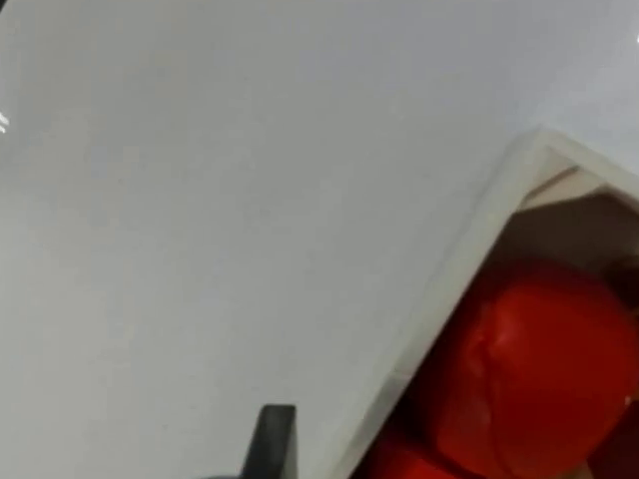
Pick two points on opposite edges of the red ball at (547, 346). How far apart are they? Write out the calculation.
Real span: about 5.7 cm
Opposite edges: (472, 472), (590, 276)
Apparent span = sqrt((590 - 472)^2 + (472 - 276)^2) = 229 px
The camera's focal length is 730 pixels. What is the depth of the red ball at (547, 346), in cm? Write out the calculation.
Distance = focal length * real span / apparent span = 730 * 5.7 / 229 = 18.2 cm
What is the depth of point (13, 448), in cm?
26.2
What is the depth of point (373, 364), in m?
0.234
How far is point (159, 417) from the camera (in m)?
0.250
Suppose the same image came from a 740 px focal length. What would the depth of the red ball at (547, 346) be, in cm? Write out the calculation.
Distance = focal length * real span / apparent span = 740 * 5.7 / 229 = 18.4 cm
